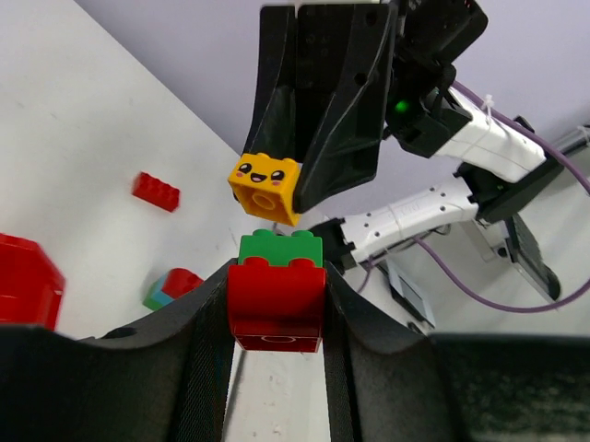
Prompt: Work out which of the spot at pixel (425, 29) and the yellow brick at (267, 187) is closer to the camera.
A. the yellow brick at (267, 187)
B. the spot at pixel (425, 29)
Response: A.

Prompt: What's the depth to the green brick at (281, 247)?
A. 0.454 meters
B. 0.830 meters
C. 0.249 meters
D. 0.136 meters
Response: D.

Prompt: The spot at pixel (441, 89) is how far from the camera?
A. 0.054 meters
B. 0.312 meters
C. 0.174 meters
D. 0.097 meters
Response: B.

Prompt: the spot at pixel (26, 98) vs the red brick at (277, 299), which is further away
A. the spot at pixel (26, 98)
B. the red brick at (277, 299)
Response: A.

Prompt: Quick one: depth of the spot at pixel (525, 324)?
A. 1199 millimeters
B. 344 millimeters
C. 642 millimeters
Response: A.

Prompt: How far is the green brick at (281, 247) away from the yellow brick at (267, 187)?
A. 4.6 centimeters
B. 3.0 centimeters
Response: A.

